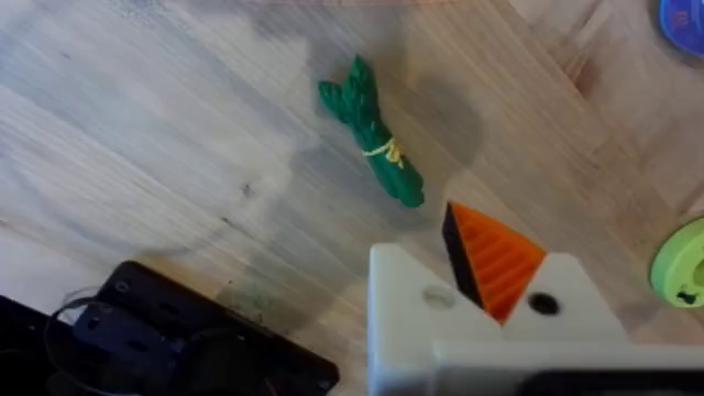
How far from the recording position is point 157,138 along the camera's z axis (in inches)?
9.86

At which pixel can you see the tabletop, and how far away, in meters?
(165, 131), 0.250 meters

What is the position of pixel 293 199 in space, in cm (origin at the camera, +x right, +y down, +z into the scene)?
(-3.9, -0.2, 28.2)

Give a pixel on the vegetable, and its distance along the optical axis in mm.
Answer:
(374, 147), 257 mm

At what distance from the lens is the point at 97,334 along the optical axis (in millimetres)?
285

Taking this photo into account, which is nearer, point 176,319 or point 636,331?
point 176,319

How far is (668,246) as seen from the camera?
0.355m

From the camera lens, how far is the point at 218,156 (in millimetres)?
261

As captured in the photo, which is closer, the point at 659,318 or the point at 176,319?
the point at 176,319

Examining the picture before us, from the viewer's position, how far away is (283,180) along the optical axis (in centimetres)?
27.6

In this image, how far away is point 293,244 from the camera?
296 mm

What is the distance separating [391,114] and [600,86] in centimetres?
15.5

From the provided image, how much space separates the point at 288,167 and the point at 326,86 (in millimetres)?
62

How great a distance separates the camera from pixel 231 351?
0.953 feet

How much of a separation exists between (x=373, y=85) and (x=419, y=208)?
102mm

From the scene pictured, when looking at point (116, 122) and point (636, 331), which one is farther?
point (636, 331)

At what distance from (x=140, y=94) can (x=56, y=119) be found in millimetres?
51

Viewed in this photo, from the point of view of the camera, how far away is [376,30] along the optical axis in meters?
0.246

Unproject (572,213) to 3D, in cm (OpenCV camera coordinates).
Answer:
(18.4, 1.0, 33.0)
